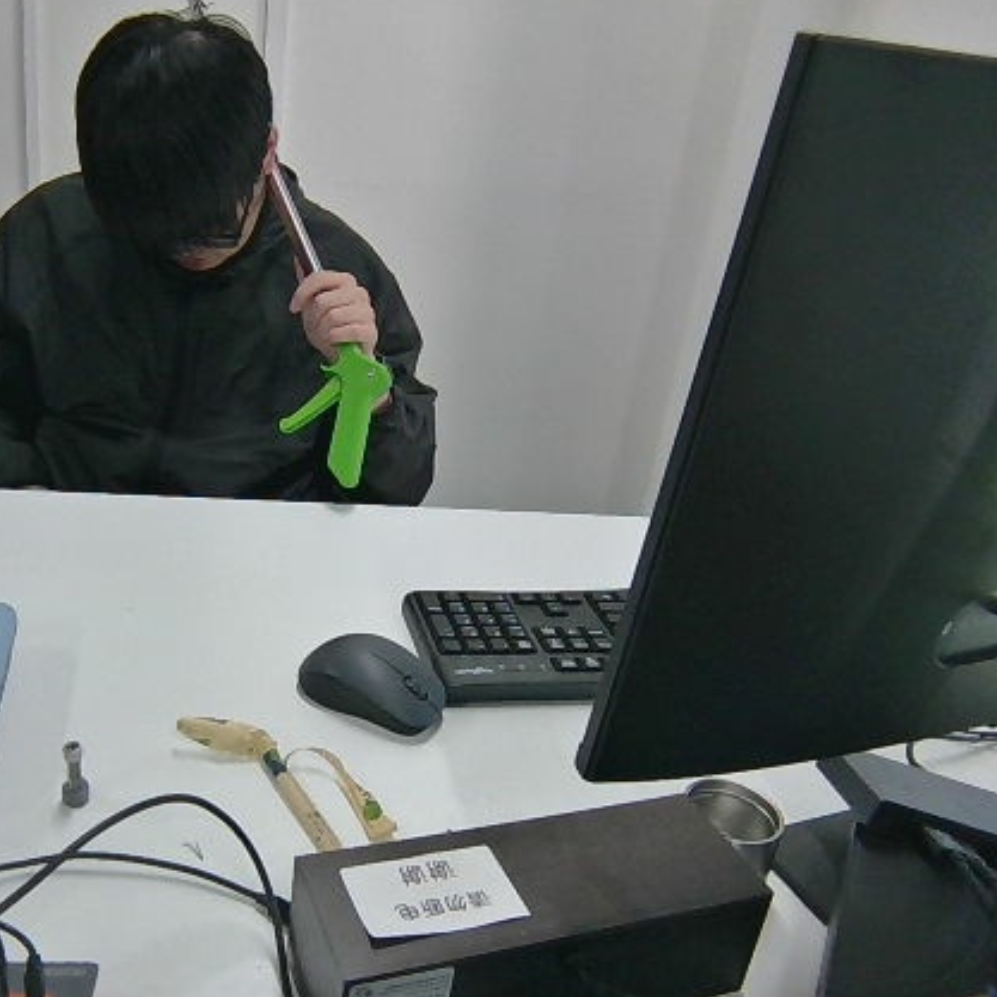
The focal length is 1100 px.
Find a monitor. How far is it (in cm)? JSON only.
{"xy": [902, 457], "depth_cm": 45.0}
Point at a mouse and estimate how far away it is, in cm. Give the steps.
Pixel: (359, 673)
Edges: (307, 655), (444, 704)
Apparent span = √((444 - 307)² + (704 - 655)²) = 145 px
Physical span ≈ 10.3 cm
Depth = focal length · physical span / apparent span = 1100 · 10.3 / 145 = 78.1 cm
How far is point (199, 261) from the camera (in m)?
1.235
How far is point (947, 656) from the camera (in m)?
0.536
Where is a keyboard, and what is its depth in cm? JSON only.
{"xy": [498, 644], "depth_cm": 83.2}
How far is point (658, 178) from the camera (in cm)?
218.9
